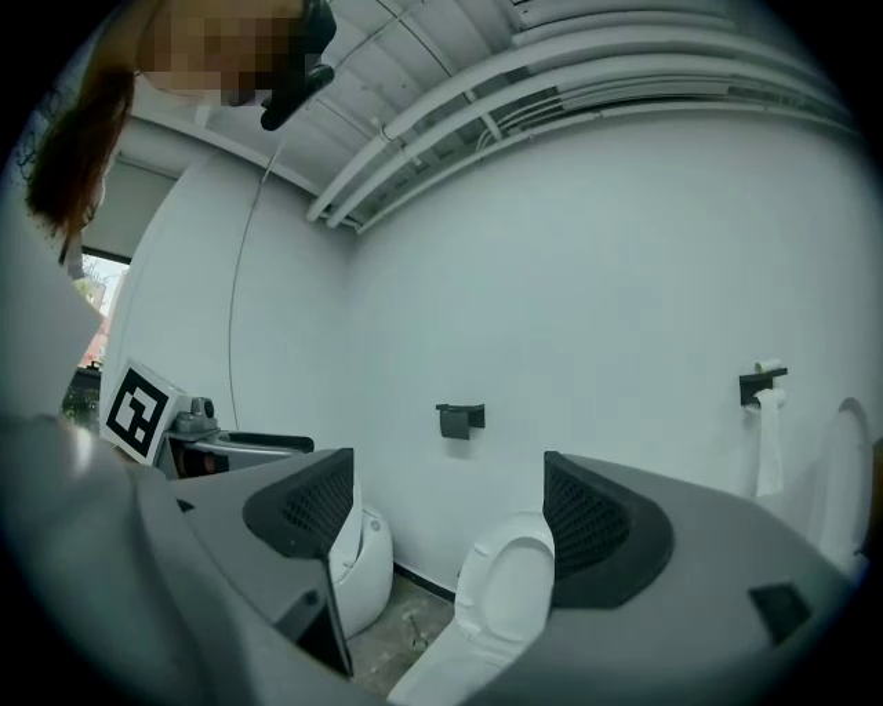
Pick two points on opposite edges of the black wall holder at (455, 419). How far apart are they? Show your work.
Real span ≈ 18.2 cm
Edge pixels: (440, 421), (484, 421)
Span in pixels = 484 - 440 = 44 px
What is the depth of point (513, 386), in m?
0.773
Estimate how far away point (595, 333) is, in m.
0.635
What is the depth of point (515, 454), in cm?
72.1
